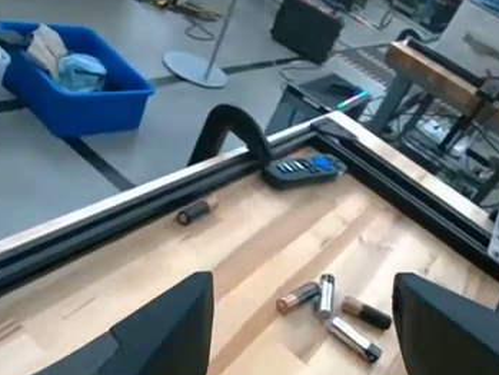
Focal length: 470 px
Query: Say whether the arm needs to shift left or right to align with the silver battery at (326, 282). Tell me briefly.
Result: Pretty sure it's right.
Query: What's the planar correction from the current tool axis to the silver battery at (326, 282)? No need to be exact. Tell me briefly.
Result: It's 45 millimeters right and 155 millimeters down.
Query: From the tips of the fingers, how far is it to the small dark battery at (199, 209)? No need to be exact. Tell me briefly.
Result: Distance is 353 millimeters.
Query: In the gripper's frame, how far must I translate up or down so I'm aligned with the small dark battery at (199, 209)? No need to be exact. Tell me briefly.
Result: It's 94 millimeters down in the gripper's frame.
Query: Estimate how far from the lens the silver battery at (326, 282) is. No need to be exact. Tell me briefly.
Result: Looks like 442 millimeters.
